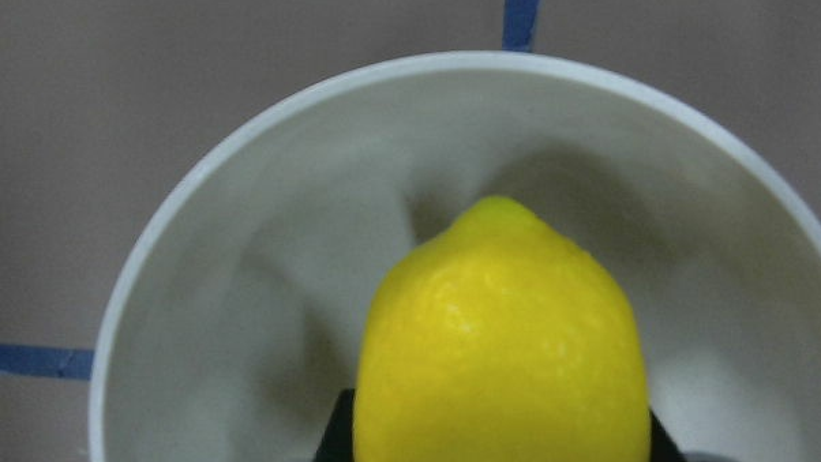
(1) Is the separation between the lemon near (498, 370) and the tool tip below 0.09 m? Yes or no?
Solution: Yes.
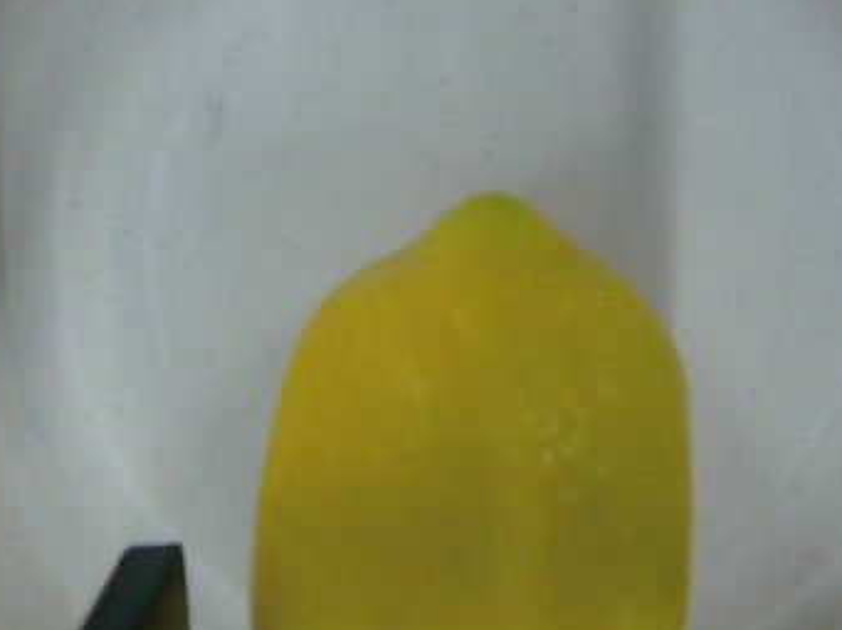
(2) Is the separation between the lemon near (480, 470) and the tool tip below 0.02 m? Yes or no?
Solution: No.
